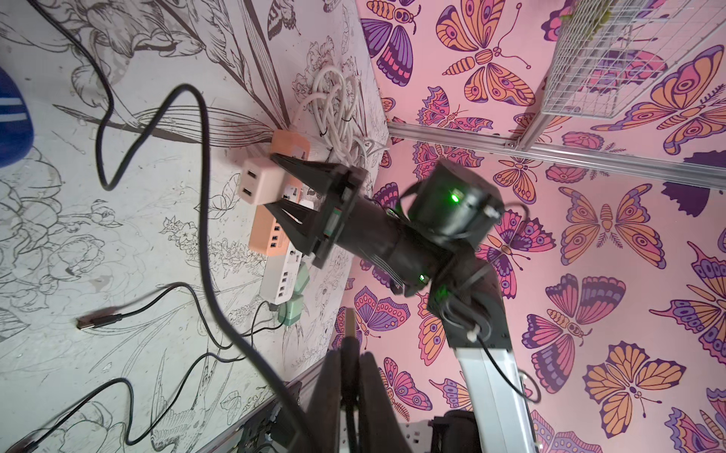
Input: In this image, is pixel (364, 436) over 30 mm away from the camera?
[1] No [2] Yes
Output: 2
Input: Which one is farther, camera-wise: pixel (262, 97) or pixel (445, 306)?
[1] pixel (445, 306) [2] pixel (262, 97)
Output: 2
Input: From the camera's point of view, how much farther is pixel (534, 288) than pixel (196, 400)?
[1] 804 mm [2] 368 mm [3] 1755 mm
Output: 2
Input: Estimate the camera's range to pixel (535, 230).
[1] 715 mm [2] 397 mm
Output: 1
